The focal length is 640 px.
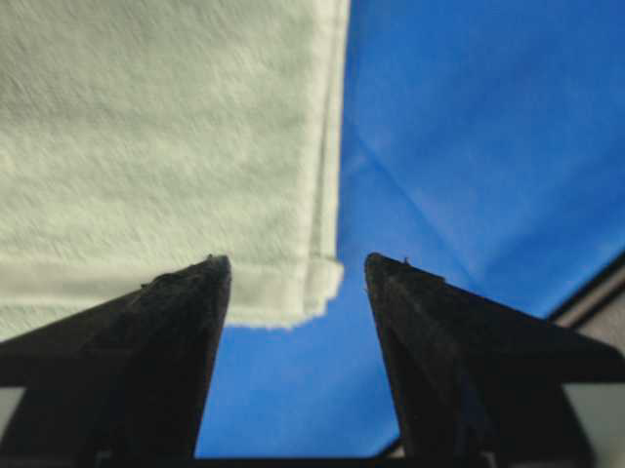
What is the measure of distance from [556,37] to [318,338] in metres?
0.173

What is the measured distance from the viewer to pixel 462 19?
268 millimetres

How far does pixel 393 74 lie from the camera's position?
269 mm

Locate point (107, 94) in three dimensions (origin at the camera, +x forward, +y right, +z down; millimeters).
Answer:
(247, -78, -58)

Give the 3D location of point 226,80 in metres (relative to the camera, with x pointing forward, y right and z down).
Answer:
(0.252, -0.033, -0.065)

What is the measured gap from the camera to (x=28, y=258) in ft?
0.847

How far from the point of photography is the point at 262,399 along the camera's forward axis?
1.012 ft

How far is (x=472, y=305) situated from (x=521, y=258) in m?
0.217

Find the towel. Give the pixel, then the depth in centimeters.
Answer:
(165, 127), 25.7 centimeters

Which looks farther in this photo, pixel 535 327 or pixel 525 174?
pixel 525 174

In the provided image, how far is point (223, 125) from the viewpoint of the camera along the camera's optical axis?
0.848 feet

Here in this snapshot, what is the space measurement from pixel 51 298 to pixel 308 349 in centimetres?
11.8

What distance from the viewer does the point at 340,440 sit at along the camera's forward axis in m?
0.324

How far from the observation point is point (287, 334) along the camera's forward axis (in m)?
0.300

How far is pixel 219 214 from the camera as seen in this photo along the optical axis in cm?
26.9

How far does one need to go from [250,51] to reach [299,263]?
0.301 ft

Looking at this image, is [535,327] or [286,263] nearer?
[535,327]
